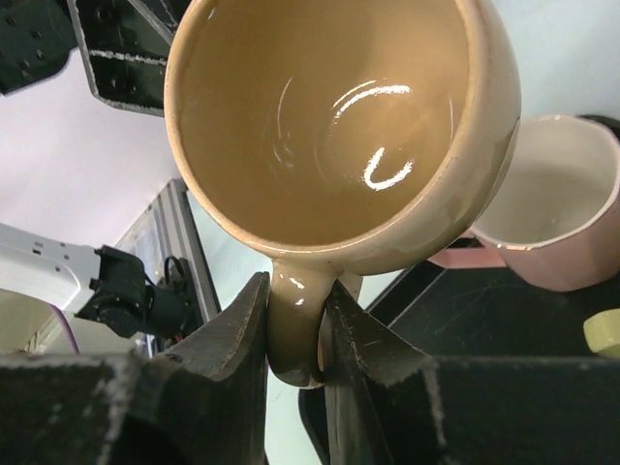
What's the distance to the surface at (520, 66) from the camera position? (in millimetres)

396 millimetres

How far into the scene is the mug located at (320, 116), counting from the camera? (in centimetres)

15.4 centimetres

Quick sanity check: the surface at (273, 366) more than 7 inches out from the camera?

No

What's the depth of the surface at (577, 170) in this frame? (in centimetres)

25.0 centimetres

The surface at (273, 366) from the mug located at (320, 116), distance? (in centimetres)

8.9 centimetres

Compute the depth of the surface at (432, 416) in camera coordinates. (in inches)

1.6 inches

